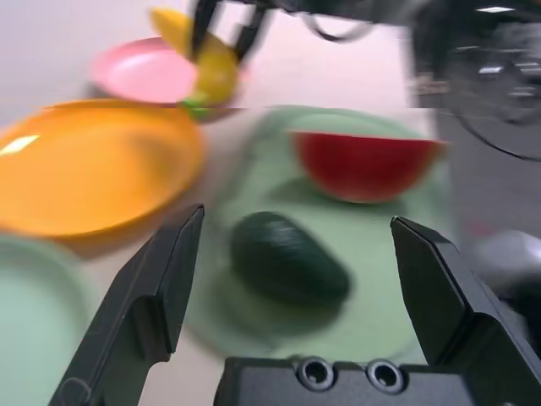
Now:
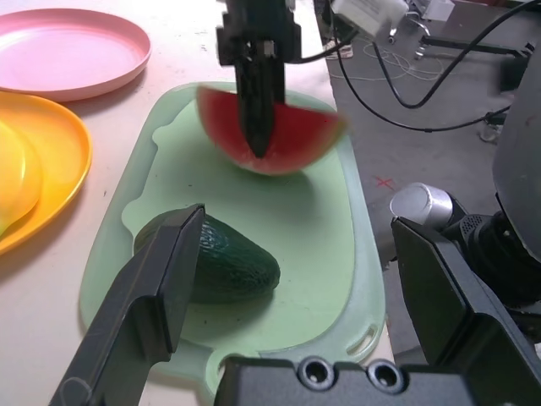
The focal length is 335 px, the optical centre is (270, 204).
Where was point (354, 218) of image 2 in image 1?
hidden
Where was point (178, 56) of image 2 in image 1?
[278, 81]
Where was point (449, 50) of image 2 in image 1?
out of view
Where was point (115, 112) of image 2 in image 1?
[218, 126]
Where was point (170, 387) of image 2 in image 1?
hidden
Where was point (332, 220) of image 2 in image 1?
hidden
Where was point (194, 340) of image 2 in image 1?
[263, 334]
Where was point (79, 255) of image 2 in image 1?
hidden
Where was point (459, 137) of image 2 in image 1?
out of view
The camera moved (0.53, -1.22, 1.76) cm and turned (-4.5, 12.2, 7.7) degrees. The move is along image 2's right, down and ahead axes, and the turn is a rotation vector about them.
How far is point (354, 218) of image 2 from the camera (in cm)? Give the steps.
Same point in image 1: hidden, so can't triangulate
Depth ≈ 28.8 cm
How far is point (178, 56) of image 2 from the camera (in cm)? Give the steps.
Same point in image 1: (278, 81)
Lens distortion: small
With the camera's turn undone = (278, 81) rotated by (4.5, -12.2, -7.7) degrees = (186, 52)
Disparity in x = 186 - 178 = 8 px, too small to triangulate
Depth ≈ 43.9 cm
